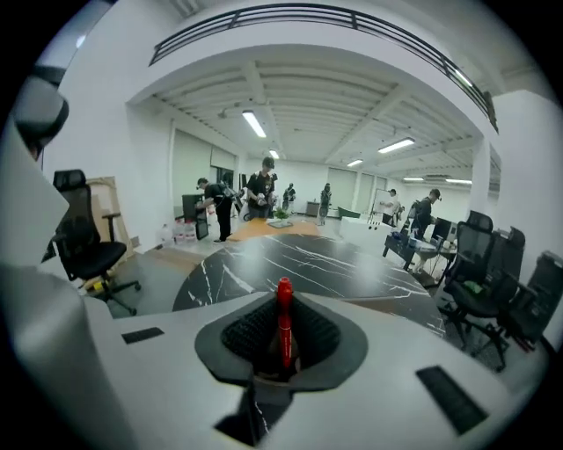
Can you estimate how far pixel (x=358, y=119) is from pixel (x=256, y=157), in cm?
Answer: Around 464.9 centimetres, point to point.
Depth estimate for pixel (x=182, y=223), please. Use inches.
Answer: Roughly 109.1 inches from the viewpoint.
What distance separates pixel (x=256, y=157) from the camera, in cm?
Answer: Roughly 576.5 centimetres from the viewpoint.
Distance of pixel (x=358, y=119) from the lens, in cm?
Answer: About 224.1 centimetres from the camera.
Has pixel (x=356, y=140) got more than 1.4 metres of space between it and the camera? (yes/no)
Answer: yes
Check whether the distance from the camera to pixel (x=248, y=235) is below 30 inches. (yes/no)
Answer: no
